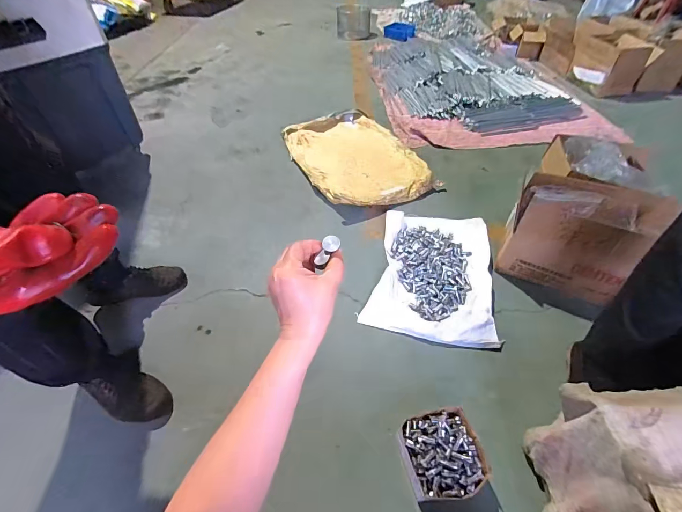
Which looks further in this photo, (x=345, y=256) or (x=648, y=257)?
(x=345, y=256)

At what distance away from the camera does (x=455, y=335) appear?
93.3cm

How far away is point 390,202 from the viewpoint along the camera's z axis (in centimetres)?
135.0

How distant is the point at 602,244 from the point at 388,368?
0.688 metres

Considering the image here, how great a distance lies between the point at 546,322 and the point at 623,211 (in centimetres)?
41.7

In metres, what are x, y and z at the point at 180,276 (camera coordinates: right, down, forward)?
(-0.530, 0.068, 1.082)

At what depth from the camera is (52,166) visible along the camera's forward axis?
26.17 inches

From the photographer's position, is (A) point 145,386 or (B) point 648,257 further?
(A) point 145,386

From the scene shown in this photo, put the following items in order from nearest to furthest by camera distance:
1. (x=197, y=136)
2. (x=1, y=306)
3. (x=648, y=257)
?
1. (x=1, y=306)
2. (x=648, y=257)
3. (x=197, y=136)

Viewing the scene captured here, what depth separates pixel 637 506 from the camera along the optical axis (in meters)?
0.446

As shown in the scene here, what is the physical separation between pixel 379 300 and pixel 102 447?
2.522 feet

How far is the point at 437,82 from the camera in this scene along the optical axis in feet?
7.229

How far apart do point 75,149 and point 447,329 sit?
1.611m

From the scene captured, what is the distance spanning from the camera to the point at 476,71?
234.0 centimetres

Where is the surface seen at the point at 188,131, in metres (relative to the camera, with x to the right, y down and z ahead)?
(-0.814, -0.666, 1.752)

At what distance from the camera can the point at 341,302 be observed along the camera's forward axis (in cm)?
101.5

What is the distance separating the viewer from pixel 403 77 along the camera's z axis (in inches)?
93.16

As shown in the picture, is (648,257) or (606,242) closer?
(648,257)

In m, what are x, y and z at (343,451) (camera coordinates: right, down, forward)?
(0.005, 0.421, 0.707)

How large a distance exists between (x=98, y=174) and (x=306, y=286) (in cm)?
160.2

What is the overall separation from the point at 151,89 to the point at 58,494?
253.3 cm

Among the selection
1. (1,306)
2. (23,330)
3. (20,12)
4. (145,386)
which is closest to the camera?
(1,306)

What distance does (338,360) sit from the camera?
2.703ft
